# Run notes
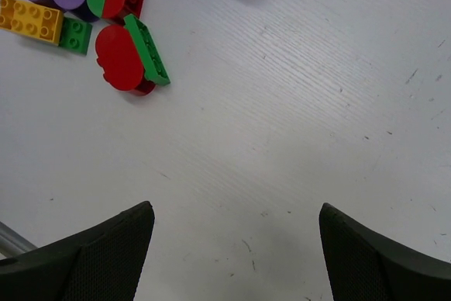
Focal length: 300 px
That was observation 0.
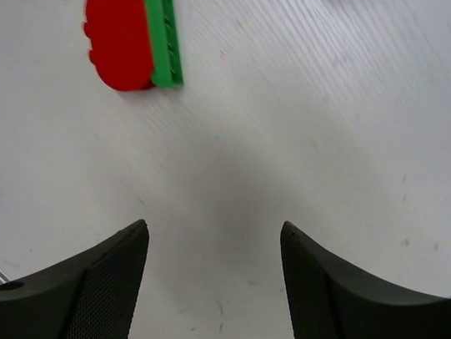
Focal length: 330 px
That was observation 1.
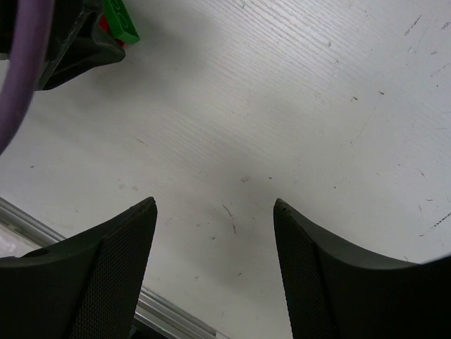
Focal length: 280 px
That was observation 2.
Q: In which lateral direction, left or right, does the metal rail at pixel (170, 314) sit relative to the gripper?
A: left
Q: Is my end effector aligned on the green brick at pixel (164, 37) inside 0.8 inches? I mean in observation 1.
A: Nope
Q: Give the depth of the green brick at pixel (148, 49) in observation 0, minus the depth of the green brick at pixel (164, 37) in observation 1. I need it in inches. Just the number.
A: 3.5
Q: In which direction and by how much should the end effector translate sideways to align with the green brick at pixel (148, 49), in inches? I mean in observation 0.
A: left 3.5
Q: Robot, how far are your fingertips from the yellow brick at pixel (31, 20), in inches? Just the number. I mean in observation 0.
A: 12.0
